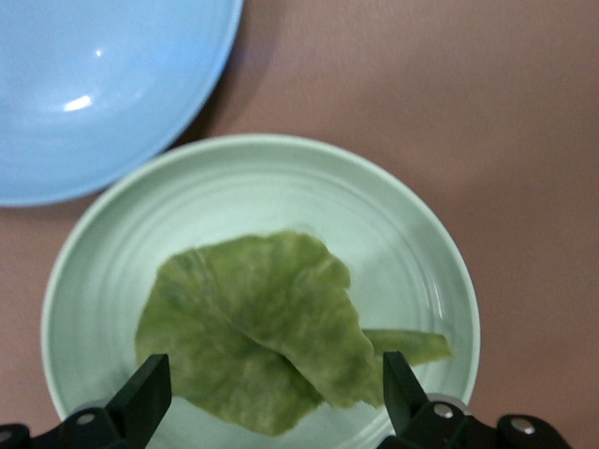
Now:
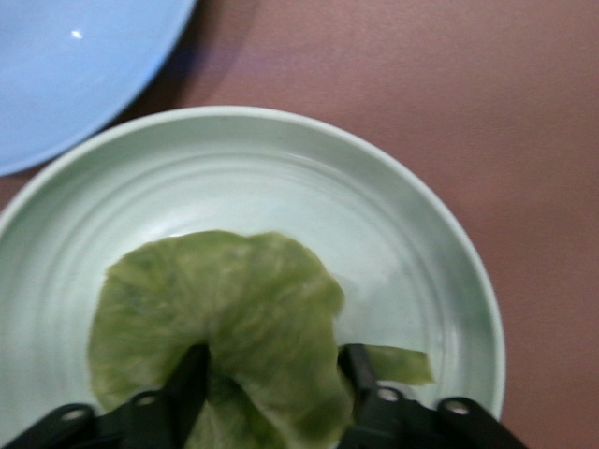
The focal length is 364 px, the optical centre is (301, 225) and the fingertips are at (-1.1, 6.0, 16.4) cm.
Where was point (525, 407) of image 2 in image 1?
[502, 365]
